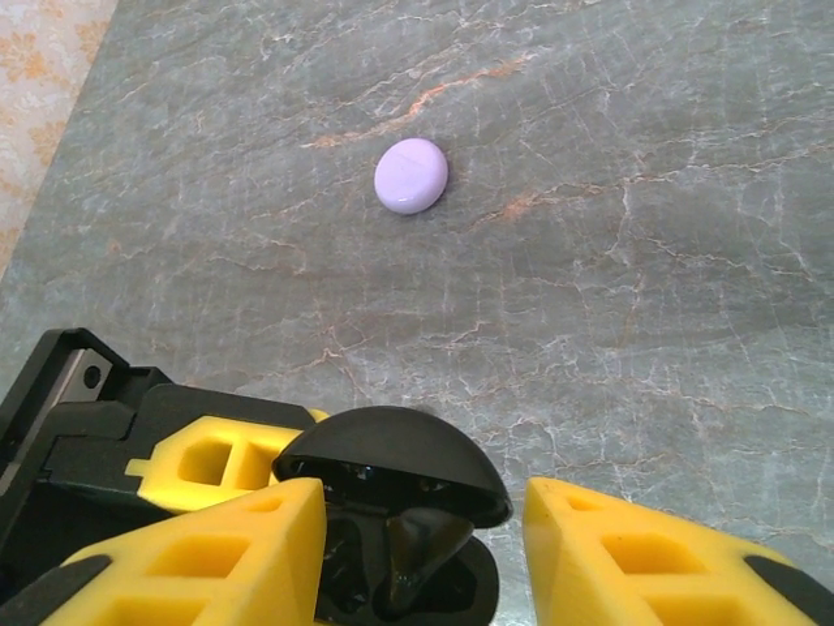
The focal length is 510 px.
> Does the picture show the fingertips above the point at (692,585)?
yes
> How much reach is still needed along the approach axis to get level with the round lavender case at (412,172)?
~254 mm
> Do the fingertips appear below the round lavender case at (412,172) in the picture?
yes
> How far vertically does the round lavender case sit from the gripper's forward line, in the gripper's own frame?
10 mm up
